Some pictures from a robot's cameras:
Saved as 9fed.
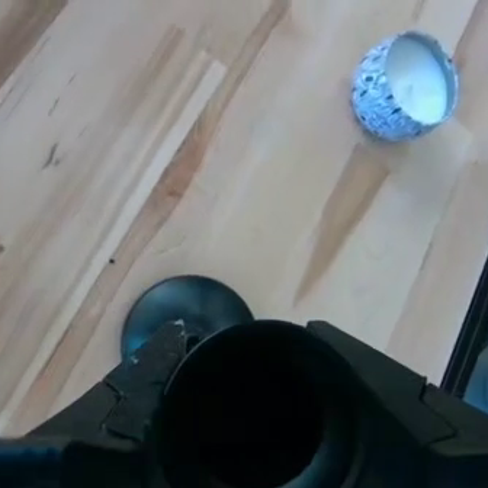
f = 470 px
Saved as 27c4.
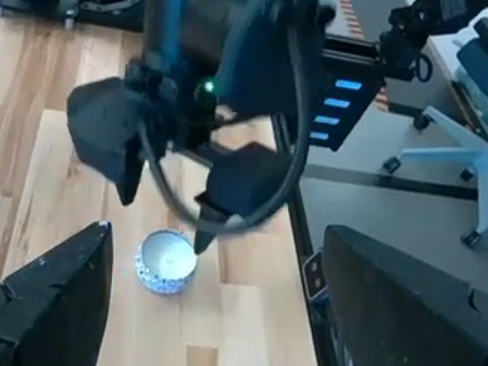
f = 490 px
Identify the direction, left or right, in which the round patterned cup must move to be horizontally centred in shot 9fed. left
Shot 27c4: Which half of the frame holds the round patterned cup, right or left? left
